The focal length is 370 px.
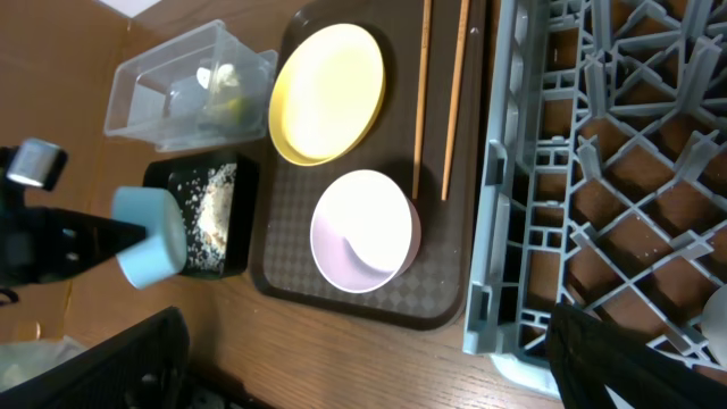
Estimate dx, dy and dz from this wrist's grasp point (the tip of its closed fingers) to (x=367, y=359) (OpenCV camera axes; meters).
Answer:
(0.008, 0.128, 0.287)

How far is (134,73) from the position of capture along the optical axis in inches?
25.90

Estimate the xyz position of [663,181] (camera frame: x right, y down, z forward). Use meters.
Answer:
(0.220, -0.016, 0.265)

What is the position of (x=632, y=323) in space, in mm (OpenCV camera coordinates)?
(195, 86, 262)

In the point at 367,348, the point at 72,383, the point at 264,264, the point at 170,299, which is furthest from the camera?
the point at 170,299

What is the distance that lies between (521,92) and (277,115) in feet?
1.08

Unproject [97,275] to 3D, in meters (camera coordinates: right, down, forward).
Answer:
(-0.570, 0.157, 0.791)

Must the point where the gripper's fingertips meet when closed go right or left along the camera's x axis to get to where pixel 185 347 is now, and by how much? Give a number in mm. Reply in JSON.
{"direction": "left", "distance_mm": 46}

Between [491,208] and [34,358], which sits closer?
[491,208]

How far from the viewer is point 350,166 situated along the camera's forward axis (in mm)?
435

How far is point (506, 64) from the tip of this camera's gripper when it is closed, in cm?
22.7

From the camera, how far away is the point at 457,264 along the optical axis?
1.120 ft

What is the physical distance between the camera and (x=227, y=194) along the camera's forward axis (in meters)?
0.56

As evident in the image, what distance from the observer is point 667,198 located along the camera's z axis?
10.35 inches

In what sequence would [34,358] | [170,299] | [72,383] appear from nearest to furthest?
[72,383] → [170,299] → [34,358]

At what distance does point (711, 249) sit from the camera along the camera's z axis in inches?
9.14

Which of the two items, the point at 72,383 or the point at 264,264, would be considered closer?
the point at 72,383

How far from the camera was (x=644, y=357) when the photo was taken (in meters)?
0.07

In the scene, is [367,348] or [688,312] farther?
[367,348]

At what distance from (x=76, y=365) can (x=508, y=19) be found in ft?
0.95

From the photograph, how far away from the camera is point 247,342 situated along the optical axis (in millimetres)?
490

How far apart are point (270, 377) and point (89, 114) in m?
0.81

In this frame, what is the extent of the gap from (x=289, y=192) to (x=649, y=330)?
0.39 m

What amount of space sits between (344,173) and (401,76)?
12.7 centimetres

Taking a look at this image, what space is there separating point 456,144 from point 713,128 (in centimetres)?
18.5

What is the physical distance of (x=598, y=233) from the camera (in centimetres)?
27.9

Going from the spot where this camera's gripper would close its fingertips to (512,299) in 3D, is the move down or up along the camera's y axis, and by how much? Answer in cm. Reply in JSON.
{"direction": "down", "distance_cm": 4.2}
